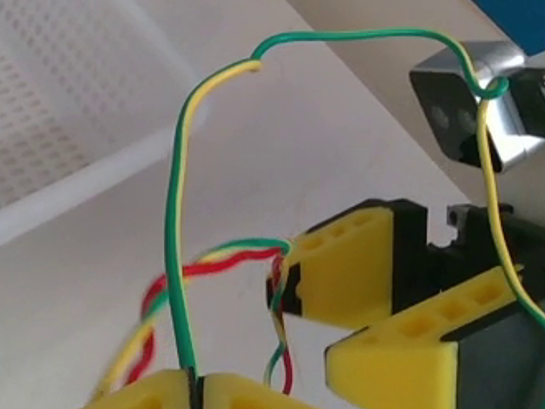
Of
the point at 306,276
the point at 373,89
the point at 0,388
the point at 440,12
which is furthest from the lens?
the point at 373,89

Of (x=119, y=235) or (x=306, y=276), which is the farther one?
(x=119, y=235)

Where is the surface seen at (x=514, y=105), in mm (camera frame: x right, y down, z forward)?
(80, -33, 225)

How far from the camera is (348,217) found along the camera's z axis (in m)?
0.29

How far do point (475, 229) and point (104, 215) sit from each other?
28.5cm

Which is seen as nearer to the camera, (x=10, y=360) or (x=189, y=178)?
(x=10, y=360)

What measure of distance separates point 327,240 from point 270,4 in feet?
1.64

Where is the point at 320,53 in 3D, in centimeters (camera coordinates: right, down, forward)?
(5.2, -16.5, 70.9)

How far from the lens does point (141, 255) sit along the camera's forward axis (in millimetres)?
459

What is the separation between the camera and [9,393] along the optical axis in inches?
14.40

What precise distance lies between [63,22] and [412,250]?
317 mm

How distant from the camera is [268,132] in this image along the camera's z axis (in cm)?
59.9

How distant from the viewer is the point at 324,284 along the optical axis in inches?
10.65

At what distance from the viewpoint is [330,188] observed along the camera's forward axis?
0.60 meters

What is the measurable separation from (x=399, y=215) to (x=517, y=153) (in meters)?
0.06

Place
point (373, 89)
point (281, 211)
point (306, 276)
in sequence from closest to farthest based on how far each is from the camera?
point (306, 276) < point (281, 211) < point (373, 89)

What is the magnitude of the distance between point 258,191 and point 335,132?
134mm

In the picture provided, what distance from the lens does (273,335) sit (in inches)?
19.06

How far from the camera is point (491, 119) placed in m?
0.23

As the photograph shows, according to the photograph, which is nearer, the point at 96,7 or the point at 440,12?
the point at 96,7

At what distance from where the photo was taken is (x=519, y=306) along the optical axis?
7.66 inches

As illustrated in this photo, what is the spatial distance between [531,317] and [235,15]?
1.772 feet

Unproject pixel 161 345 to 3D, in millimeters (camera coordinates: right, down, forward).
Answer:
(-74, 94, 431)
